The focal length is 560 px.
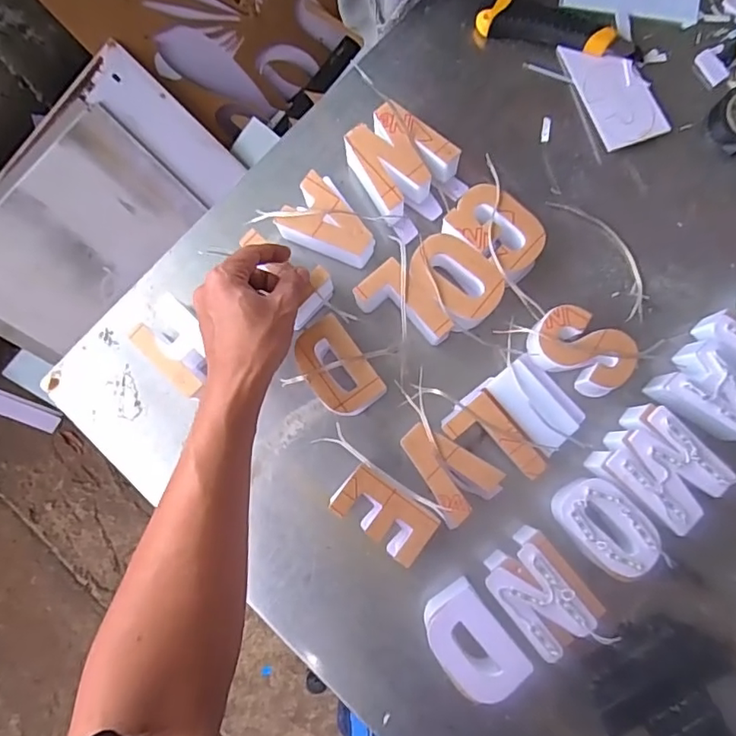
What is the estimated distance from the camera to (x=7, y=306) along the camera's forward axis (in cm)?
113.1

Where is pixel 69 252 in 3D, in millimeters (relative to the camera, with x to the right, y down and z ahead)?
(-610, -235, 1153)

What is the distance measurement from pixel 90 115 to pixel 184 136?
0.180 meters

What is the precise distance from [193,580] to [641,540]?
347 millimetres

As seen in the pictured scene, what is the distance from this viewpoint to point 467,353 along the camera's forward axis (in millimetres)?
519

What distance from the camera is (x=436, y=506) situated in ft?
1.533

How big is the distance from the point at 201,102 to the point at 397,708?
122.9cm

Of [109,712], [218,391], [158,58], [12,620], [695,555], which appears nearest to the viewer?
[109,712]

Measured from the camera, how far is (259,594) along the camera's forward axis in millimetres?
503

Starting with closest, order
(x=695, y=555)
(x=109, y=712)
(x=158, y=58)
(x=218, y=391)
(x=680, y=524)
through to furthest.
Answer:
(x=109, y=712), (x=218, y=391), (x=680, y=524), (x=695, y=555), (x=158, y=58)

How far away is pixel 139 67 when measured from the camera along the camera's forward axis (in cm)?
110.8

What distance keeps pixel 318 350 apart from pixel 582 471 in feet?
0.863

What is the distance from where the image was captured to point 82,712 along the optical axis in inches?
11.72

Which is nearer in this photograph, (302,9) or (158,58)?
(158,58)

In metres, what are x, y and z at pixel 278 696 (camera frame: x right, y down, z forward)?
(-0.190, 0.696, 1.197)

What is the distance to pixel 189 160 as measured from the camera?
1216 mm

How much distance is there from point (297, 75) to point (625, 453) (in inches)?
49.00

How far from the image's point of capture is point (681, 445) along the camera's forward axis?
0.464 m

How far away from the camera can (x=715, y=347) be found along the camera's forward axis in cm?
48.0

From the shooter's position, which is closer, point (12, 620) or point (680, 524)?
point (680, 524)

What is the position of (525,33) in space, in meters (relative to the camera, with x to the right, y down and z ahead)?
(0.161, -0.341, 0.576)

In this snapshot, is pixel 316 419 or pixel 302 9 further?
pixel 302 9

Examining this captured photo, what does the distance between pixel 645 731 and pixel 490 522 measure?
19.9 cm
